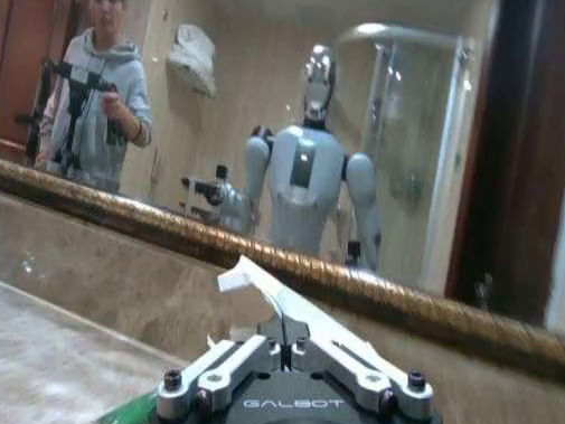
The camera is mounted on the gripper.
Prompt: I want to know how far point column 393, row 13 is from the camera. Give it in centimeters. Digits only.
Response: 235.0

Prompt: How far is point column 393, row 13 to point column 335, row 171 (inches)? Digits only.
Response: 56.9

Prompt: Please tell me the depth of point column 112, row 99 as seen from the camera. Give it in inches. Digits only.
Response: 54.2

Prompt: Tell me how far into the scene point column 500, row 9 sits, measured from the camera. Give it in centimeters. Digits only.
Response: 147.1

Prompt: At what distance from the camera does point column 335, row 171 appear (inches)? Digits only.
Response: 51.0

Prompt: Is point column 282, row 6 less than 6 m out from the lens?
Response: yep

